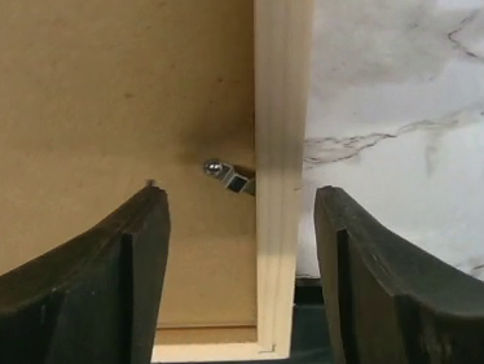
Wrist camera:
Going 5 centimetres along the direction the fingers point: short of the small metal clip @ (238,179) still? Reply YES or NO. NO
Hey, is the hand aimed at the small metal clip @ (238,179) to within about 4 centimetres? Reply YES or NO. YES
